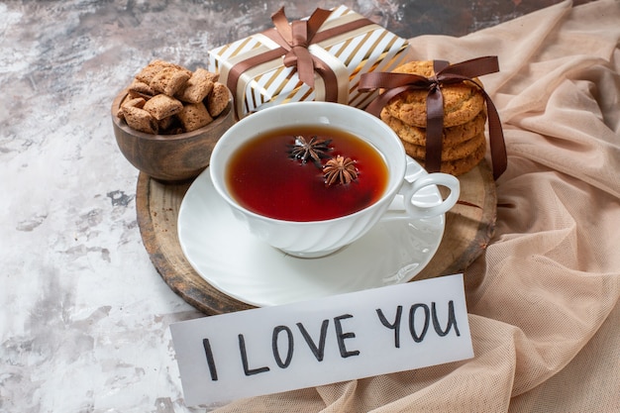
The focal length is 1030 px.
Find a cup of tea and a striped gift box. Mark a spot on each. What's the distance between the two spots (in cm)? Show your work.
Cup of tea: at (318, 176), depth ≈ 56.9 cm
Striped gift box: at (334, 51), depth ≈ 67.0 cm
Gap in the image plane ≈ 8.5 cm
Depth gap = 67.0 − 56.9 = 10.1 cm
Straight-line distance = √(gap in the image plane² + depth gap²) = √(8.5² + 10.1²) = 13.2 cm
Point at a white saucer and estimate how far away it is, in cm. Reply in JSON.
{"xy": [299, 274], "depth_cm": 55.3}
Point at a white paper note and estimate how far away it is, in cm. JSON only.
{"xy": [322, 340], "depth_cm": 50.9}
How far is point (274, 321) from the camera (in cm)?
50.7
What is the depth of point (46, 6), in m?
0.82
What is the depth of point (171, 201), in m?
0.61
